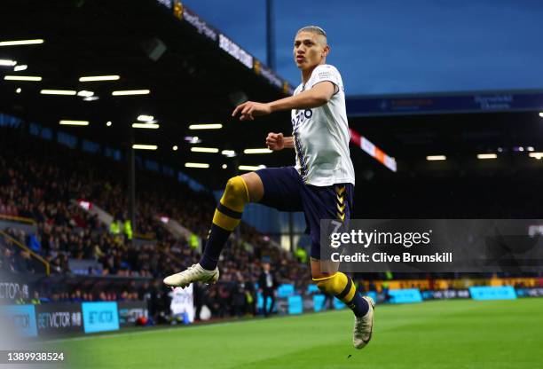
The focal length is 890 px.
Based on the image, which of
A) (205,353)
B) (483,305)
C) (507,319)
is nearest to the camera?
(205,353)

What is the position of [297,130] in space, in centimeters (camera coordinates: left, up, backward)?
(-22, 45, -745)

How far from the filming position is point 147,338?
19.3 meters

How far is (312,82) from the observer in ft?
23.6

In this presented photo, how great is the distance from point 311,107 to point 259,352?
8.59 meters

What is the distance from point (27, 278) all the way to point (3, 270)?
659 mm

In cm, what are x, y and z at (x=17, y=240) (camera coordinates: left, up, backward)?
(723, -160, -2525)

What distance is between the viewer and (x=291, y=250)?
6731 cm

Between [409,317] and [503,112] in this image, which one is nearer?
[409,317]

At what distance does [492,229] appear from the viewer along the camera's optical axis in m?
63.8

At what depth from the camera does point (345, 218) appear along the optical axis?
7617 mm

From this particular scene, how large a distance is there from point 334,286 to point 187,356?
688 centimetres

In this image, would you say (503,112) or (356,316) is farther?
(503,112)

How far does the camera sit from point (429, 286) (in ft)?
198

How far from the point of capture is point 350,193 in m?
7.66

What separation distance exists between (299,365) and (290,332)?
30.8 ft

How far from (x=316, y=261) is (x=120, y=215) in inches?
1328

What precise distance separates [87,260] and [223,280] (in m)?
8.44

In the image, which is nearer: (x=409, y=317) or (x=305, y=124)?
(x=305, y=124)

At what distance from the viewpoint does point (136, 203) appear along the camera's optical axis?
4441 cm

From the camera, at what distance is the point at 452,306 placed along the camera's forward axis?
39438 millimetres

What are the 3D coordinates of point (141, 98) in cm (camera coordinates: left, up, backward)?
(552, 368, -3772)

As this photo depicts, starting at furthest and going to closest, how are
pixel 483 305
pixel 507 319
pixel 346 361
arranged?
1. pixel 483 305
2. pixel 507 319
3. pixel 346 361
